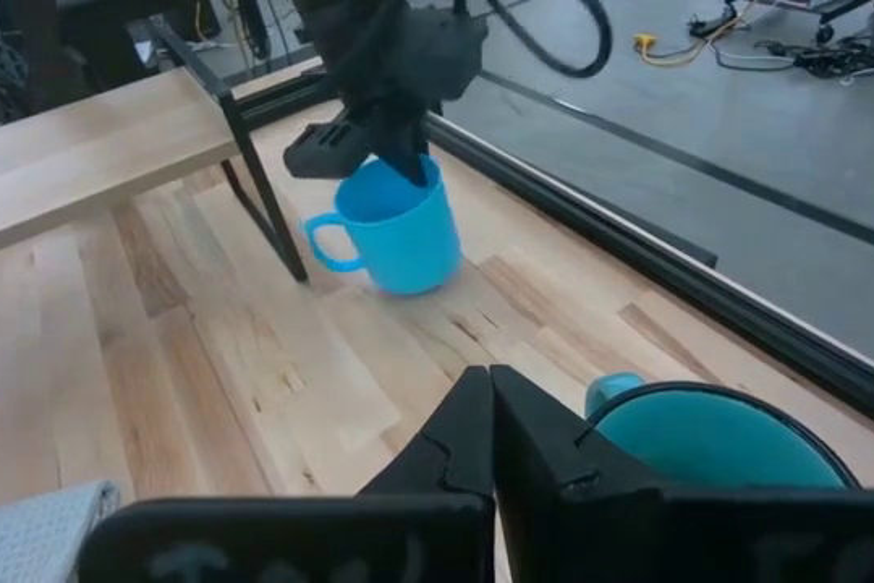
Prompt: A vertical partition drawn in the image halfway between the teal mug at [712, 438] and the handle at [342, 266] splits the picture in two. Which part holds the handle: left or right?
Response: left

Prompt: If y increases upward from the bottom of the image, is the y of the handle minus the y of the teal mug at [712, 438] positive or negative?
Response: positive

Prompt: Splitting the image with a vertical line between the handle and the teal mug at [712, 438], is the teal mug at [712, 438] in the left or right part?
Response: right

Prompt: When a scanner sweeps this picture from top to bottom, does it reach the handle later than the teal mug at [712, 438]?
Response: no

Prompt: If a cord tied at the lens exactly reached the handle, would it be too short for the teal mug at [712, 438]?
Response: no

